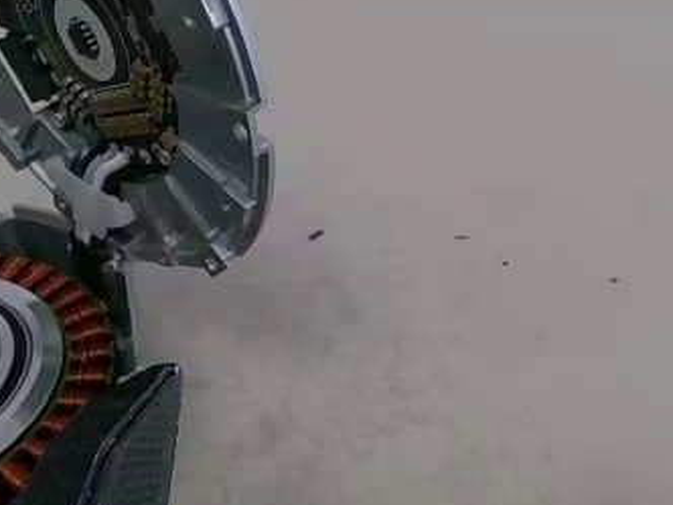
- point x=278, y=457 depth from viewpoint: 15.7 centimetres.
- point x=560, y=359 vs point x=246, y=155 nearer camera: Point x=246, y=155.
- shallower of point x=144, y=475 and point x=55, y=3: Point x=144, y=475.
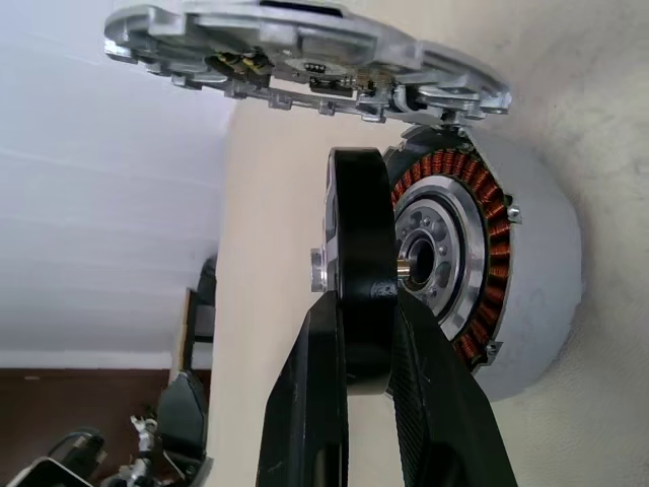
- the motor housing near x=527, y=305 depth from viewpoint: 10.2 centimetres.
- point x=443, y=217 vs point x=384, y=389 nearer camera: Point x=384, y=389.
- shallower of point x=430, y=285 and point x=413, y=299: Point x=413, y=299.
